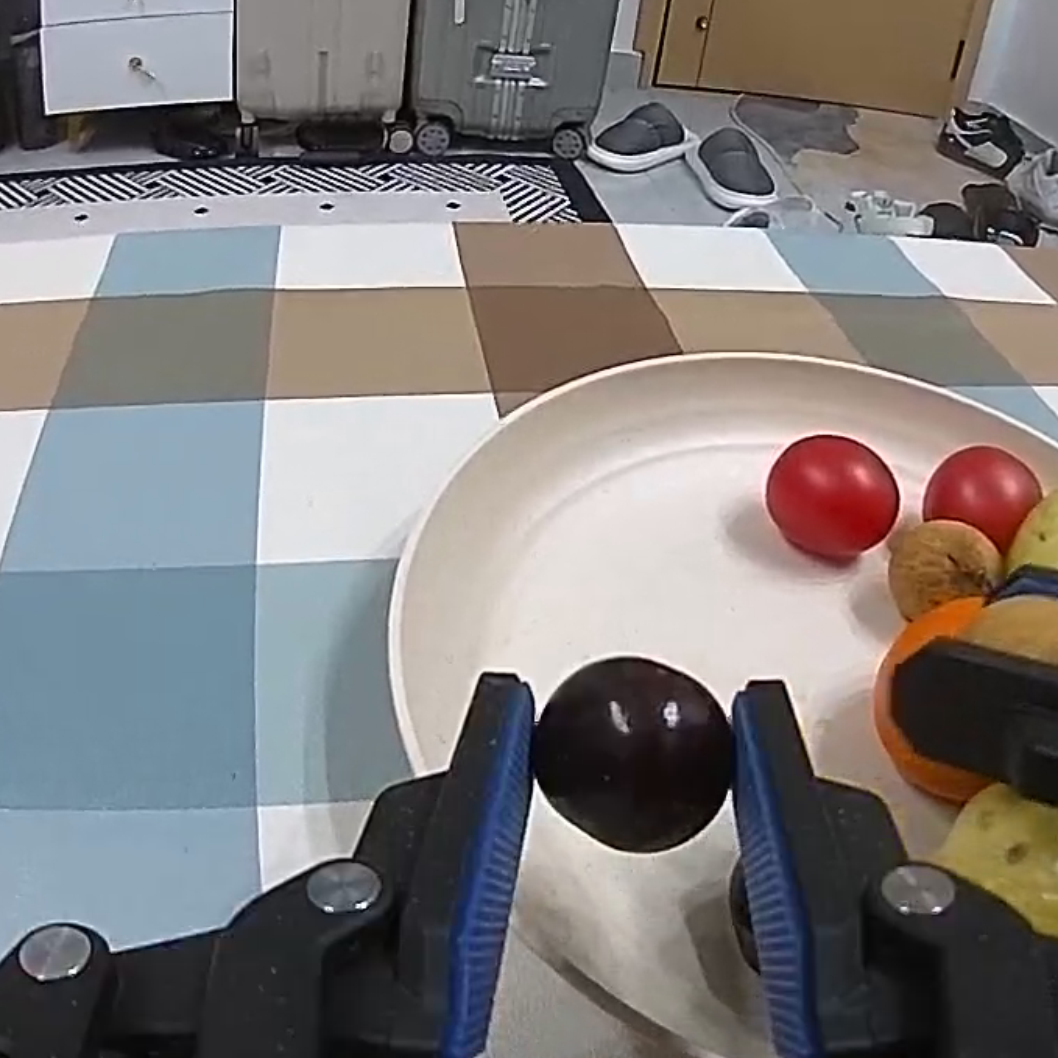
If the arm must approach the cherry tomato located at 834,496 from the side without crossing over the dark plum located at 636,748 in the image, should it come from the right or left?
right
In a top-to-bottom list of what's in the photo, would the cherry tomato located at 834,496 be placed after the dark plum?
no
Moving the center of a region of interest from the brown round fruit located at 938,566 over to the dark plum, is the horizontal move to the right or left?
left
